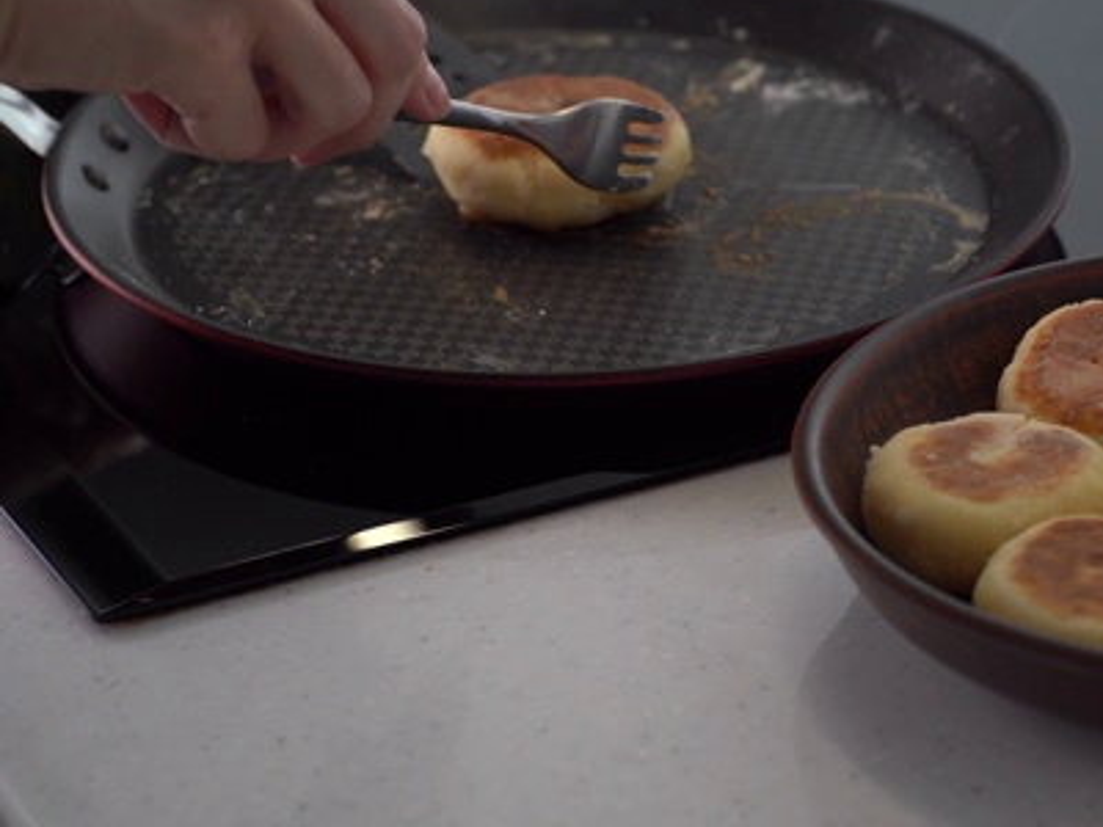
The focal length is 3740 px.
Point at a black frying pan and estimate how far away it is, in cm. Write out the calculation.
Position in the image: (624, 299)
Edge pixels: (78, 257), (1063, 133)
Size in the image = sqrt((1063 - 78)^2 + (257 - 133)^2) = 993 px
Actual size ≈ 30.4 cm
Distance from the camera = focal length * actual size / size in the image = 3740 * 30.4 / 993 = 114.5 cm
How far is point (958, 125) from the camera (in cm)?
120.6
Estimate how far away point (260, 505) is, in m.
0.985
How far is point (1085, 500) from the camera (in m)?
0.889
